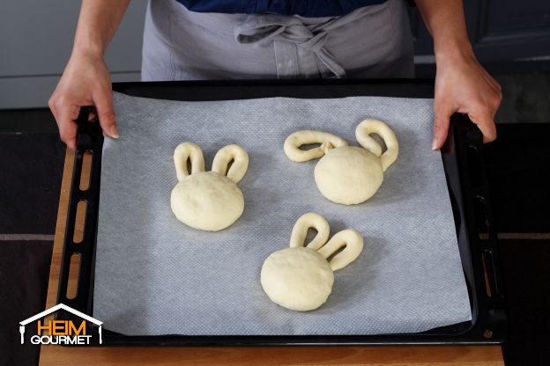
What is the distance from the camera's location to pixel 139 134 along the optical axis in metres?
1.09

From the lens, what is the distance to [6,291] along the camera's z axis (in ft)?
4.83

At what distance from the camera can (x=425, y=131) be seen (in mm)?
1105

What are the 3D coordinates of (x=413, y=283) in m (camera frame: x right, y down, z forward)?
(0.19, 0.14, 0.95)

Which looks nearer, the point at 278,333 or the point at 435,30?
the point at 278,333

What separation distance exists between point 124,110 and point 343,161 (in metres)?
0.35

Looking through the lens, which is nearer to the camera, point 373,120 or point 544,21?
point 373,120

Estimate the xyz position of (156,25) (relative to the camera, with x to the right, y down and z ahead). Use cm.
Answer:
(-20, -27, 118)

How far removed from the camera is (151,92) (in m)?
1.12

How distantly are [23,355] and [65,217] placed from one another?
1.72 feet

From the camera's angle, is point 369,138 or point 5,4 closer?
point 369,138

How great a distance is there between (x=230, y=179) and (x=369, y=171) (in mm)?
208

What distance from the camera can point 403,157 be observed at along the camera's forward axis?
108 cm

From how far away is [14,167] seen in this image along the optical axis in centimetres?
162

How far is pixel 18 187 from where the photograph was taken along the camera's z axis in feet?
5.24

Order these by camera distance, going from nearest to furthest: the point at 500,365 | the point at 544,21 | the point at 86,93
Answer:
the point at 500,365 < the point at 86,93 < the point at 544,21

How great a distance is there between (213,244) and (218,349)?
0.15 metres

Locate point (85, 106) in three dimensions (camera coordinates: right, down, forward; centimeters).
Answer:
(-29, -12, 108)

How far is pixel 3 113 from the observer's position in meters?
2.06

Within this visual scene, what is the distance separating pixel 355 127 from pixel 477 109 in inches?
7.4

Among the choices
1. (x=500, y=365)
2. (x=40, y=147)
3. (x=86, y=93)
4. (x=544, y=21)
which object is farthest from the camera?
(x=544, y=21)

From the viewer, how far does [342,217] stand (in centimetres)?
103

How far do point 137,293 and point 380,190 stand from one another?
1.27 ft
